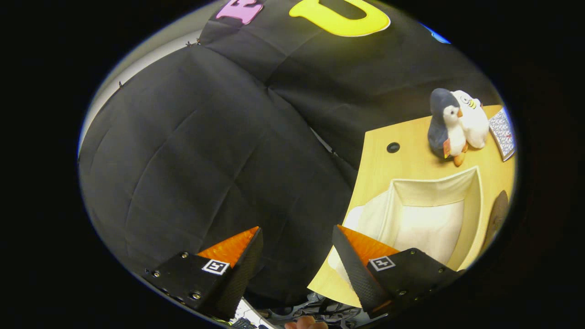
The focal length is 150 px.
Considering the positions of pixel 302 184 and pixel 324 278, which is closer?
pixel 324 278

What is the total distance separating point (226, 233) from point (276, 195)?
325mm

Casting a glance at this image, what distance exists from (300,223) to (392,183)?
654 mm

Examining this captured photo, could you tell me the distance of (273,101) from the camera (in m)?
0.72

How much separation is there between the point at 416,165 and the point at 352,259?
17.86 inches

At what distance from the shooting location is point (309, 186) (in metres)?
0.84

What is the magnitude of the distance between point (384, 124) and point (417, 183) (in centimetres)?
52.3

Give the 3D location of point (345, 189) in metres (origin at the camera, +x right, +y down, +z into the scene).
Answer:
(0.342, 0.152, 1.009)

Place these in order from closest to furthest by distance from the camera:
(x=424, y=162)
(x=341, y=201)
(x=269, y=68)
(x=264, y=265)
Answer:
(x=424, y=162)
(x=269, y=68)
(x=264, y=265)
(x=341, y=201)

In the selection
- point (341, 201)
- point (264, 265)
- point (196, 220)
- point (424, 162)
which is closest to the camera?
point (424, 162)

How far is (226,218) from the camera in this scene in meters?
0.59

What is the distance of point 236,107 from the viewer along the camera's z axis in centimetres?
63.7

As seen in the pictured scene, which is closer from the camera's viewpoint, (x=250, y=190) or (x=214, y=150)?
(x=214, y=150)

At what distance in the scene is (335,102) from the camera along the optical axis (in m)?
0.64

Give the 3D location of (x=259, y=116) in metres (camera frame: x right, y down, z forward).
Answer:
(-0.188, -0.313, 0.694)

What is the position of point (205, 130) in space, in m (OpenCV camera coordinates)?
(-0.411, -0.210, 0.564)

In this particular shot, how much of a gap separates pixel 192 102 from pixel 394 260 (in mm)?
851

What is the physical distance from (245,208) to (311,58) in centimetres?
80.9

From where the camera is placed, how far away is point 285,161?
77.0 centimetres

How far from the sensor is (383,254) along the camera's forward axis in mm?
77

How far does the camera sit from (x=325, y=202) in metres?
0.90

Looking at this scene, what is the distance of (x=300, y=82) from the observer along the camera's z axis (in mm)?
605

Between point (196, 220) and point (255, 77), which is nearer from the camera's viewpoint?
point (196, 220)
